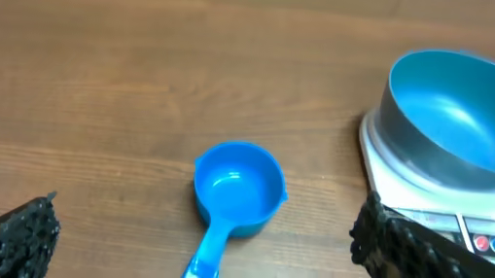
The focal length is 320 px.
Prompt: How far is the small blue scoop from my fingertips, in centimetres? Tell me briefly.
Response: roughly 26.0 cm

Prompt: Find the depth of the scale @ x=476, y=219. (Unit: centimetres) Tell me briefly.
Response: Depth: 31.2 cm.

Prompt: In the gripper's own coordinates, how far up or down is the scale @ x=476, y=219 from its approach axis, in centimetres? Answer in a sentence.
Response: Move the gripper 16.9 cm down.

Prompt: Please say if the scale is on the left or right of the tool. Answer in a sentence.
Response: For the scale, it's right.

